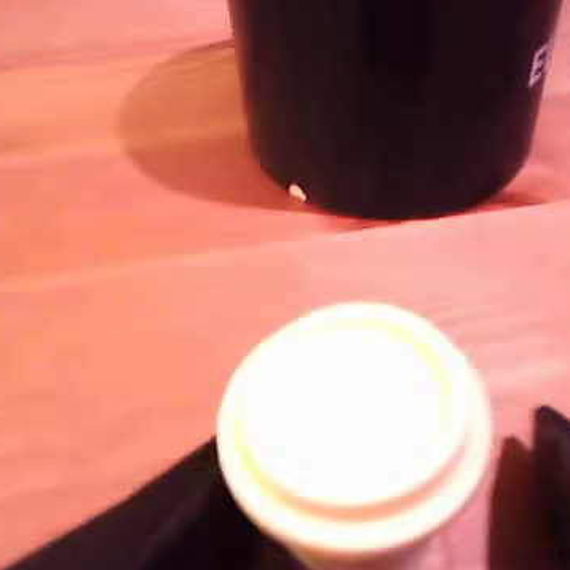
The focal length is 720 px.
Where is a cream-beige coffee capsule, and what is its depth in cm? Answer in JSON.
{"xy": [352, 433], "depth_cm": 8.8}
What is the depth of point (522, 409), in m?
0.143
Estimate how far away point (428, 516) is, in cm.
8.6
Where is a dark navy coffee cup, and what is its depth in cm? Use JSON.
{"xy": [395, 45], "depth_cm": 14.6}
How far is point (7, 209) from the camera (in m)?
0.183
